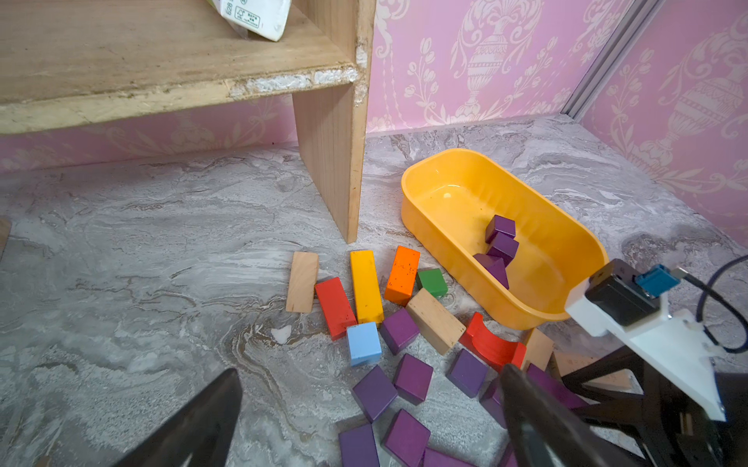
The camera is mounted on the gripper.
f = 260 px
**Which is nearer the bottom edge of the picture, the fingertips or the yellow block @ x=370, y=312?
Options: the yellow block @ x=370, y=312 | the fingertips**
the fingertips

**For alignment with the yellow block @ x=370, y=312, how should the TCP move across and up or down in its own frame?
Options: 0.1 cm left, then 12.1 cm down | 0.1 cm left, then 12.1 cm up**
0.1 cm left, then 12.1 cm down

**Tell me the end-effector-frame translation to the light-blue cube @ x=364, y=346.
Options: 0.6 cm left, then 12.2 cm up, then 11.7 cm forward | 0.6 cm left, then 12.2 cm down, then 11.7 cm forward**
0.6 cm left, then 12.2 cm down, then 11.7 cm forward

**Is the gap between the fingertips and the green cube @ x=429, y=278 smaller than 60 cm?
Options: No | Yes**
Yes

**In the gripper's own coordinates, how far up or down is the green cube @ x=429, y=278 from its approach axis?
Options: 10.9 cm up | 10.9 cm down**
10.9 cm down

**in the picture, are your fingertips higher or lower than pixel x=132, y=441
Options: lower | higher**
higher

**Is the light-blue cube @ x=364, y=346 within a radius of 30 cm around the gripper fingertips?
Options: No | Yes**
Yes

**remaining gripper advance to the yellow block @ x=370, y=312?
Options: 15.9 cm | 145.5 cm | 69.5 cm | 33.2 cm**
15.9 cm

